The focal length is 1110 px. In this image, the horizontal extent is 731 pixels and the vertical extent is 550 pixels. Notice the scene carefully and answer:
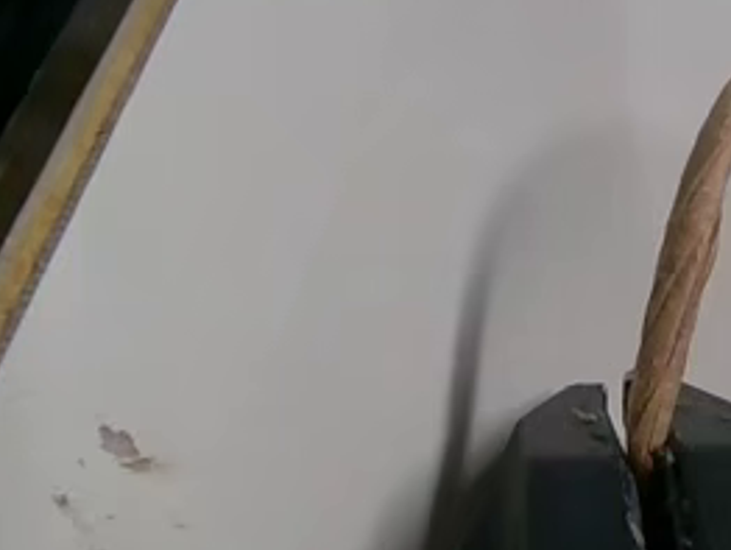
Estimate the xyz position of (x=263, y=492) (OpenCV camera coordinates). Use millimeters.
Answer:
(-7, 16, 82)

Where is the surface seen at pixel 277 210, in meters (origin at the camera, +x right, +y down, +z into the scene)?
(-0.007, -0.005, 0.089)

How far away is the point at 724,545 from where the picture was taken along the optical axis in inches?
2.68

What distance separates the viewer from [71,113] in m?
0.08

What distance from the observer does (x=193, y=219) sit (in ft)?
0.27

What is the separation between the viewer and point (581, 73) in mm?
125

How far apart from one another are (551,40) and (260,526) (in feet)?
0.22

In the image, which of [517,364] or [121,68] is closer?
[121,68]

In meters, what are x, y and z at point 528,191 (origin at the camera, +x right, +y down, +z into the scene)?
(0.017, -0.009, 0.113)

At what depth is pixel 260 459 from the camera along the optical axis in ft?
0.27

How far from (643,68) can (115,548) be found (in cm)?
9.1

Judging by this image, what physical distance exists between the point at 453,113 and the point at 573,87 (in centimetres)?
2.2

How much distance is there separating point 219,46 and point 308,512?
0.04 metres

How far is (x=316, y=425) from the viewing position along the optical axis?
0.284 feet

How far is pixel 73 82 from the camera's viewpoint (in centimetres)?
8.4

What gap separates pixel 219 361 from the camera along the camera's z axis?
8.2 cm

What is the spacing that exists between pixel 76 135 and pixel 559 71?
0.06m

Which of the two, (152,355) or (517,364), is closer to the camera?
(152,355)

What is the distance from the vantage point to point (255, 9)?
0.09 m
